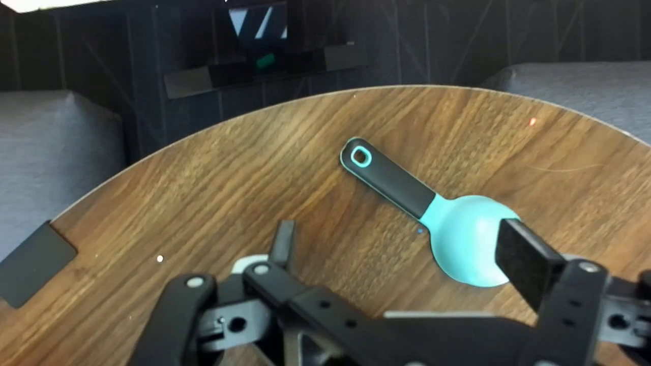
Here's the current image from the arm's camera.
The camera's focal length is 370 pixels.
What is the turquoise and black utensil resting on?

On the round tabletop

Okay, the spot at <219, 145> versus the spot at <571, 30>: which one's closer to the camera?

spot at <219, 145>

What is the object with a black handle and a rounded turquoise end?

A measuring spoon or scoop

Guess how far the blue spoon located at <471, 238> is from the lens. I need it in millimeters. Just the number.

242

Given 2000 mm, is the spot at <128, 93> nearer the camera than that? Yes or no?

yes

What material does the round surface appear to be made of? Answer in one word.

Wood

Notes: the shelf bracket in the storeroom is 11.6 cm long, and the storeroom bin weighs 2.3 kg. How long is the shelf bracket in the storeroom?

The shelf bracket is 11.6 cm long.

